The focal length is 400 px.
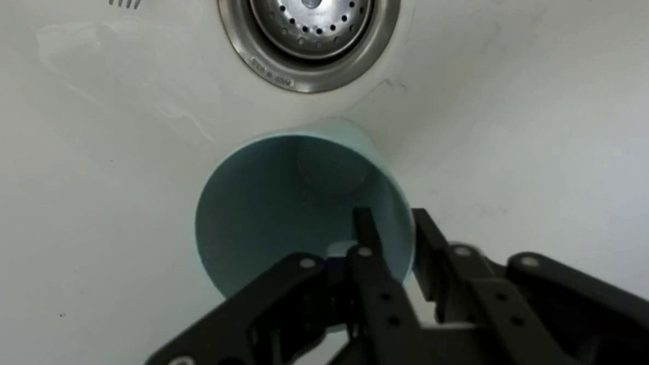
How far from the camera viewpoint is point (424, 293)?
14.6 cm

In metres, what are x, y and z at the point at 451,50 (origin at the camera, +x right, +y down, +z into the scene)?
(0.081, -0.085, 0.260)

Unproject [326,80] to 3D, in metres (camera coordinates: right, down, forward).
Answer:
(0.001, -0.071, 0.279)

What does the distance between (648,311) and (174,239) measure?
0.971 ft

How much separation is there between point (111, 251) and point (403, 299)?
11.29 inches

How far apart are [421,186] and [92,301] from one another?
279 millimetres

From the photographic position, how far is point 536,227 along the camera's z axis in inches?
11.61

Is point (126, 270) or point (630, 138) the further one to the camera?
point (126, 270)

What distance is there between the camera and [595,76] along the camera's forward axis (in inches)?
9.98

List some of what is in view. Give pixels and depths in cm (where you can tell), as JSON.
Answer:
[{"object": "light blue cup", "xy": [271, 208]}, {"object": "metal drain", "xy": [304, 79], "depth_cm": 28.1}, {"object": "white sink", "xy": [102, 208], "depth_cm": 30.4}]

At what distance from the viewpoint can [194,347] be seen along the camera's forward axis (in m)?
0.086

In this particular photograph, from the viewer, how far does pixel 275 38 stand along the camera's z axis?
0.277 metres

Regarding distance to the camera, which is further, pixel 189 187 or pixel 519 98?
pixel 189 187

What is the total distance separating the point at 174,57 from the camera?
280mm

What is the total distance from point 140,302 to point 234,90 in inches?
7.47

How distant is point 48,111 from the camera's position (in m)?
0.287

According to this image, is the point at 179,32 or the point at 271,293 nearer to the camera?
the point at 271,293

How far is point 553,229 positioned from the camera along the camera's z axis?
294mm
